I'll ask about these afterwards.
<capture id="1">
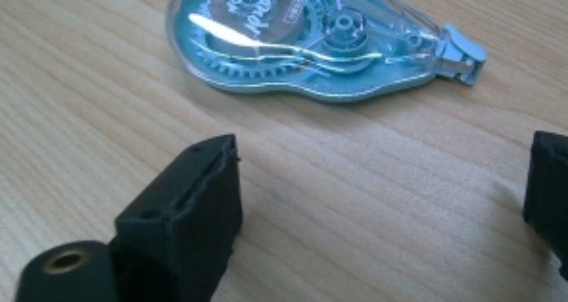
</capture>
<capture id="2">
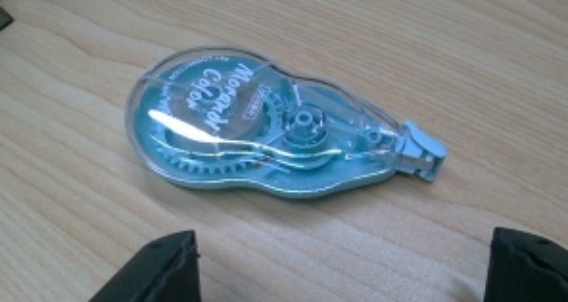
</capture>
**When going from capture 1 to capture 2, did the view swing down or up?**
up

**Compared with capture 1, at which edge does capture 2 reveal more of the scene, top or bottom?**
top

